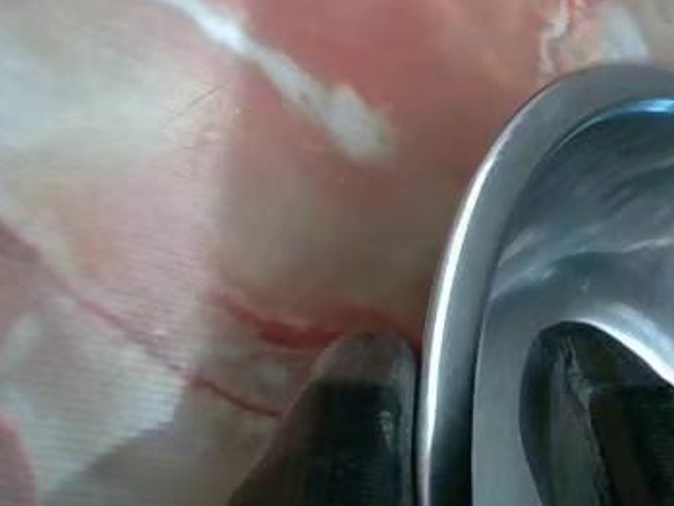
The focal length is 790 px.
how far between point (120, 97) and point (452, 362)
A: 0.050 m
B: 0.072 m
C: 0.153 m
D: 0.105 m
B
Point (369, 47) to point (582, 155), how far?
A: 0.053 m
B: 0.159 m
C: 0.030 m
D: 0.092 m
A
I want to know how far point (586, 116) is from the camera.
A: 0.130 m
B: 0.285 m
C: 1.377 m
D: 0.627 m
A
Quick one: depth of point (582, 155)?
A: 0.080 m
B: 0.140 m
B
I want to know how far point (452, 362) is from the camera.
A: 0.363 m
B: 0.090 m
C: 0.729 m
D: 0.181 m
B
Estimate the true distance between point (377, 111) and point (230, 309).
A: 0.084 m
B: 0.040 m
C: 0.057 m
C
Measure how much further back point (377, 111) is relative to point (230, 309).
A: 0.014 m
B: 0.035 m
C: 0.022 m
D: 0.008 m
B
